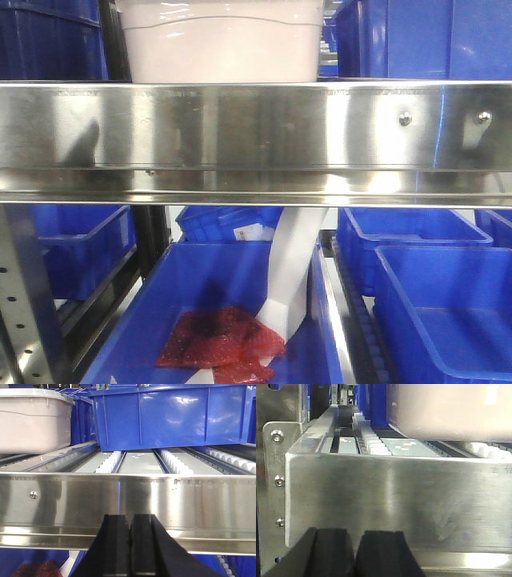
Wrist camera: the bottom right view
z offset the spot at (420, 403) from the spot at (494, 521): 0.237 metres
the spot at (324, 472) z distance from camera: 0.251 metres
nearest to cam (the white bin at (491, 388)|the spot at (399, 480)): The spot at (399, 480)
relative depth the spot at (506, 431) wrt the spot at (364, 488): 0.296 metres
the spot at (498, 575) observed depth: 0.296 metres
dist the white bin at (491, 388) to the spot at (324, 472): 0.351 metres
